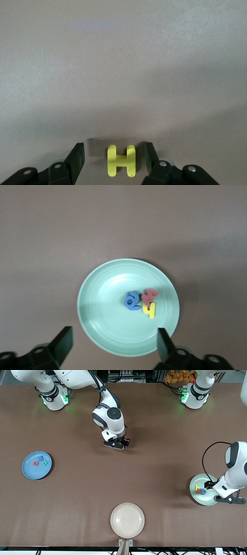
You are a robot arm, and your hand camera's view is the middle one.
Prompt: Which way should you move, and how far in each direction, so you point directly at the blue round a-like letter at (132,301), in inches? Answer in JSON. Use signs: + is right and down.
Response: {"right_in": 1.0, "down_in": -0.2}

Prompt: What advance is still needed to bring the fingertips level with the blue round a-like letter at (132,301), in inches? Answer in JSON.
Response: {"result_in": 5.4}

